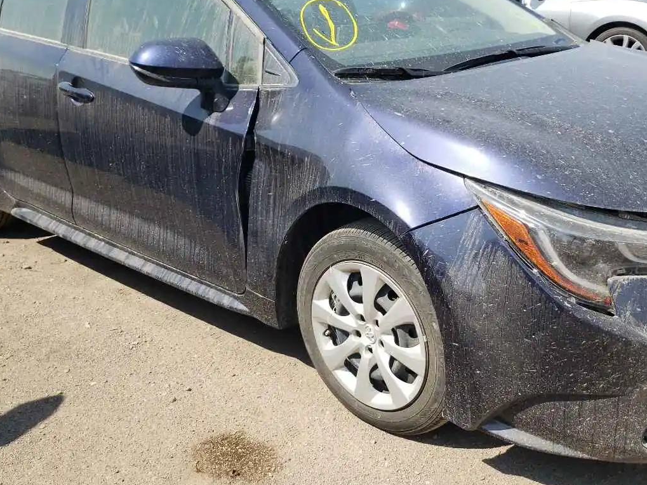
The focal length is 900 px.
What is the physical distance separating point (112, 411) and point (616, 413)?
1903 millimetres

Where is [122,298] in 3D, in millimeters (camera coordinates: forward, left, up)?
(4509, 994, -275)

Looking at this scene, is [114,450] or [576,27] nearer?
[114,450]

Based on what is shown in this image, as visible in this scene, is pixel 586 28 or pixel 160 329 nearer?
pixel 160 329

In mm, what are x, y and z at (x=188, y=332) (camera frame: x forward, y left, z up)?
(4094, 606, -409)

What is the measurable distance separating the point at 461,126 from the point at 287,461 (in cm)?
129

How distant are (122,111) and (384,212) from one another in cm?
146

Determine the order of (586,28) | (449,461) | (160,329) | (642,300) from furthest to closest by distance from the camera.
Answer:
(586,28), (160,329), (449,461), (642,300)

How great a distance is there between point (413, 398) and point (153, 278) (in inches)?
62.7

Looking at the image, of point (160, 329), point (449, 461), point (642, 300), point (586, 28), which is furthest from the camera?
point (586, 28)

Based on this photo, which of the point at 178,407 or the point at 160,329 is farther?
the point at 160,329

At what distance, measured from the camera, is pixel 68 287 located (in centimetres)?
466

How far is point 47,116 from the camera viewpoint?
4246 mm

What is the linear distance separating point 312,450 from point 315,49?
4.77 ft

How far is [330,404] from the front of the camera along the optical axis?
11.3 ft

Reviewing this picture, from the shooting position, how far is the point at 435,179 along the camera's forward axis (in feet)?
9.17

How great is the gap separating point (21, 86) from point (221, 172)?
1502mm

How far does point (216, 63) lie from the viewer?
11.1 ft

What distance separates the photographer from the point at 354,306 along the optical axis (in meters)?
3.13

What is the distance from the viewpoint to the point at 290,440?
3236 mm

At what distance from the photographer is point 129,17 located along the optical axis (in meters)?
3.93

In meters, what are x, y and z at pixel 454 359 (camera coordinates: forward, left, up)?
(2.80, -0.41, -0.37)

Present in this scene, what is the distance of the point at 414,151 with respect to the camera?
287 cm
